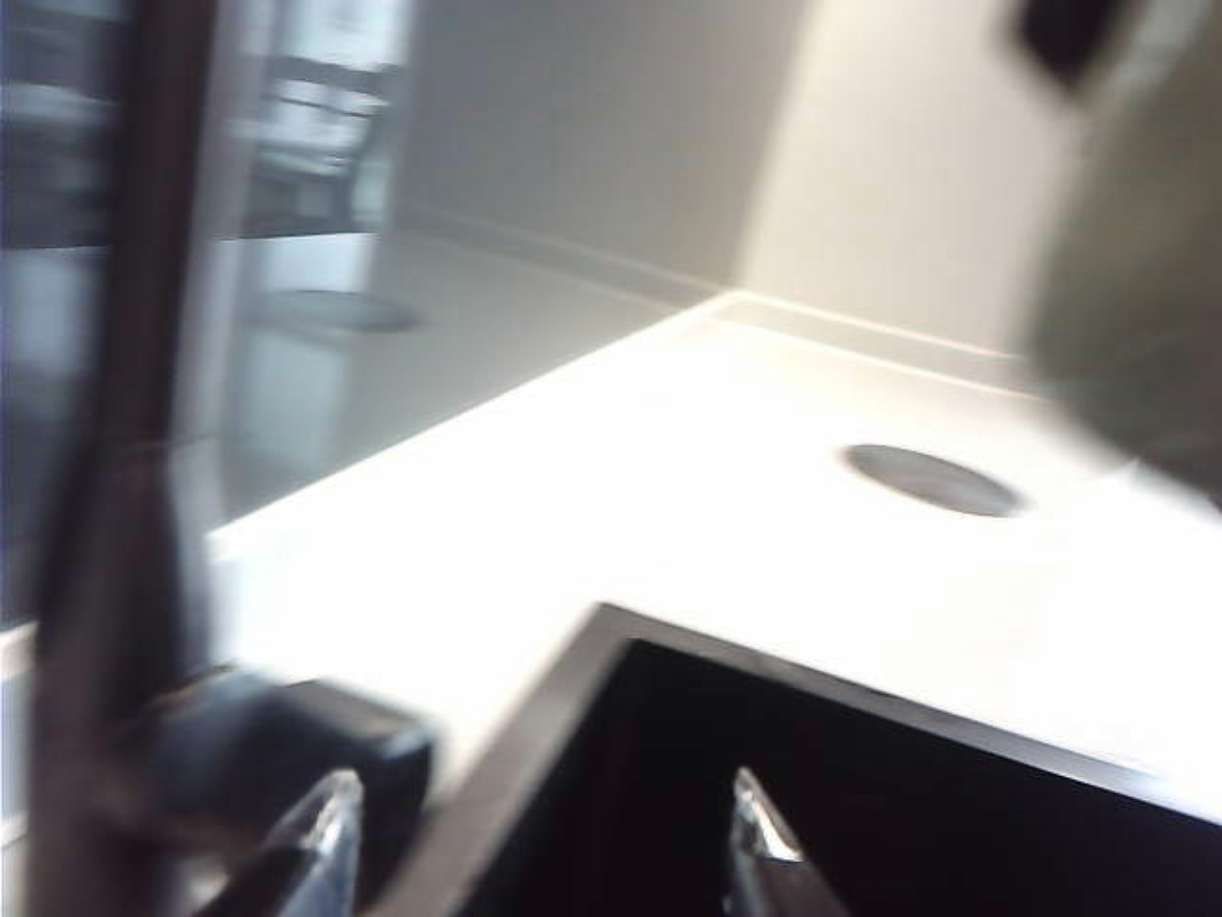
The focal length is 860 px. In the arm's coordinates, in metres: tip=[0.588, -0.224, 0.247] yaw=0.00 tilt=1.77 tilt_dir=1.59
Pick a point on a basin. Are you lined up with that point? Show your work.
Basin: at (823, 805)
Going straight down, the gripper lands: below the picture
Gap right in the picture ≈ 0.123 m
Gap up in the picture ≈ 0.258 m
Picture right, in the arm's axes = (cos(yaw), sin(yaw)) = (cos(0.00), sin(0.00)) = (1.000, 0.000)
Picture up, in the arm's axes = (-sin(yaw), cos(yaw)) = (0.000, 1.000)
Move = gap right × picture right + gap up × picture up = 0.123 × (1.000, 0.000) + 0.258 × (0.000, 1.000) = (0.123, 0.258) m
New position = tip + move = (0.588, -0.224) + (0.123, 0.258) = (0.711, 0.034) m
Distance to move = √(0.123² + 0.258²) = 0.286 m
Lined up (within 0.02 m)? 0.286 ≥ 0.02, so no
